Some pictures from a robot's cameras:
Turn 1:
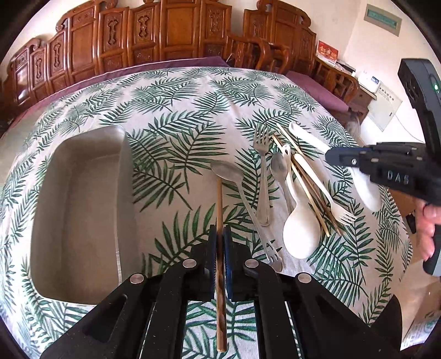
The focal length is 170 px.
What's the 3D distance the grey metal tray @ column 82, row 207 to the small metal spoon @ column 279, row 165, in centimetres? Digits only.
28.4
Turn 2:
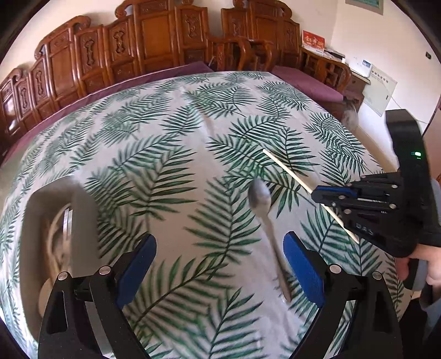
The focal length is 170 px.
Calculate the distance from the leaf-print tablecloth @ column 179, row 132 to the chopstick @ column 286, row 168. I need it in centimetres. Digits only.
18.4
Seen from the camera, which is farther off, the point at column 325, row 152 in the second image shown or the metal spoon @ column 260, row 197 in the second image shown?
point at column 325, row 152 in the second image shown
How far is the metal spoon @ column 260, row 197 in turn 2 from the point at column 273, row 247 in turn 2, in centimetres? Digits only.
6.0
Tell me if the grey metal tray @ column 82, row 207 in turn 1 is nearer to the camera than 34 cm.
yes
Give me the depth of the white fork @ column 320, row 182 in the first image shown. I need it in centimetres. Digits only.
23.4
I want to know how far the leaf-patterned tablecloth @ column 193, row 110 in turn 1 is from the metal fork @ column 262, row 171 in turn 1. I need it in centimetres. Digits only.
18.5
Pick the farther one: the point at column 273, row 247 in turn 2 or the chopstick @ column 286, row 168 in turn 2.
chopstick @ column 286, row 168 in turn 2
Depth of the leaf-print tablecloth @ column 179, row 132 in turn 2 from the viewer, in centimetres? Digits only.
27.5
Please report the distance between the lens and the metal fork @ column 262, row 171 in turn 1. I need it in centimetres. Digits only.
23.9
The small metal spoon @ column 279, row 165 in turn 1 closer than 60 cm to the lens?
yes
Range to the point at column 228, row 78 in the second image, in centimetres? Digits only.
45.3
